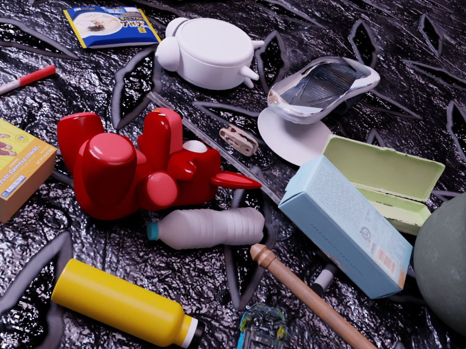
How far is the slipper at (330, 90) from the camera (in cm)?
84.6
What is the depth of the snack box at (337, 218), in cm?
62.2
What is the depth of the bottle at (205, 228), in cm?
58.4
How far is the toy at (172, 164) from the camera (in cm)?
58.0
